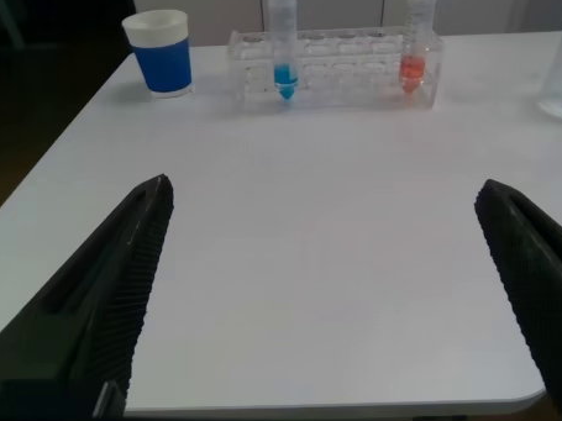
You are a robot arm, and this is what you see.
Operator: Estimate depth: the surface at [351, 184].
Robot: About 36.3 cm
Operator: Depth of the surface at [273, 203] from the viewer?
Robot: About 34.8 cm
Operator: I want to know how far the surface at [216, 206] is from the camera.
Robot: About 34.8 cm
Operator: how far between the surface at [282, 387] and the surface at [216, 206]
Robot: About 17.0 cm
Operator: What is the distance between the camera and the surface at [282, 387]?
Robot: About 22.6 cm
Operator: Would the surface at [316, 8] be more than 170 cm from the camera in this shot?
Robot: No
